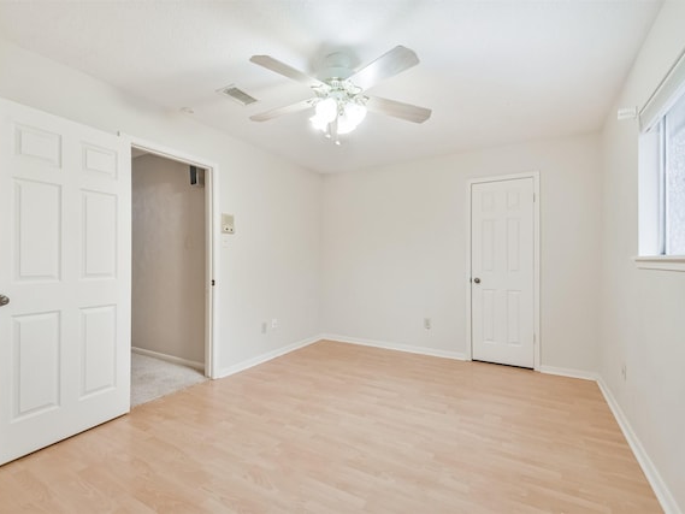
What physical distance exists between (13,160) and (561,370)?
4.74 m

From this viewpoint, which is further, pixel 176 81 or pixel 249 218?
pixel 249 218

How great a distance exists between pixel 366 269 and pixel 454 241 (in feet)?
3.97

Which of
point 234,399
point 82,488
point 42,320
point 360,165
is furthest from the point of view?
point 360,165

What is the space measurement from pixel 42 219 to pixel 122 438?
147 cm

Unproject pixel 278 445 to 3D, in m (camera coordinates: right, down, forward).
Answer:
(-0.40, 1.18, 2.12)

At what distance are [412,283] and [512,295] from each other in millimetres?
1120

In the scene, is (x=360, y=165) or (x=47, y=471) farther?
(x=360, y=165)

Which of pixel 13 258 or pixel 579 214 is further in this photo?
pixel 579 214

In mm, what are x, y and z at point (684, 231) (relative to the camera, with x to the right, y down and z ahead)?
(1715, -127, 1790)

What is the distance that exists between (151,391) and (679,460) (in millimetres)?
3450

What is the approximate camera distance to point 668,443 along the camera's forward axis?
1.68 meters

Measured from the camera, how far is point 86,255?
2.23 m

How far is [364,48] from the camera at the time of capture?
198 cm

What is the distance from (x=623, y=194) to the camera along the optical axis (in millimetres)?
2522

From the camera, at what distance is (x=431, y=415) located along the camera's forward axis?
8.46 feet

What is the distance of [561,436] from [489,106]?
246 cm

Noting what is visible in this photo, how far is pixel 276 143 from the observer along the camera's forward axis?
3680 mm

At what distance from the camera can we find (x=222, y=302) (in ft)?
11.0

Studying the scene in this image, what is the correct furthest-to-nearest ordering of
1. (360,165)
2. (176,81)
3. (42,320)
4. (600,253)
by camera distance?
(360,165) → (600,253) → (176,81) → (42,320)

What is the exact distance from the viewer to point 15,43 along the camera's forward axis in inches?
76.1

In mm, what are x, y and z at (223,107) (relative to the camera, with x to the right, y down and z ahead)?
(-996, -1242, 2800)

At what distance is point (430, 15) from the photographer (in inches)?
68.4
